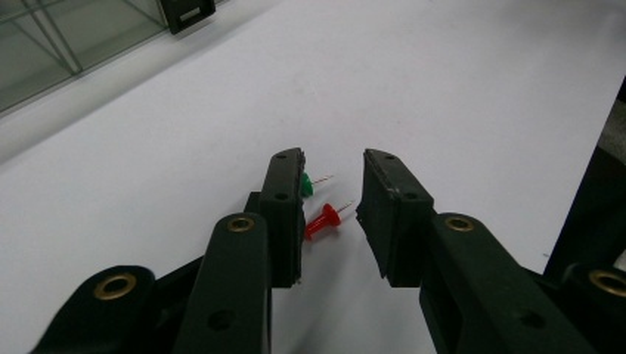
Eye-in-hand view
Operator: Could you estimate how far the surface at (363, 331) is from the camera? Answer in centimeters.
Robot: 10.1 centimeters.
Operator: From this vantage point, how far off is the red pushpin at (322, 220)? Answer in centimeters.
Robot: 11.6 centimeters.
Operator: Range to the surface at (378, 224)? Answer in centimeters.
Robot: 7.7 centimeters.
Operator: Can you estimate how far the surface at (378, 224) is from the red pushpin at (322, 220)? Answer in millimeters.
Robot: 40 millimeters.
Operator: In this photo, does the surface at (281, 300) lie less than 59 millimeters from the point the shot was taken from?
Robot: No.
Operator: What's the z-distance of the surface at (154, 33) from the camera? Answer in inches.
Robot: 6.2 inches.
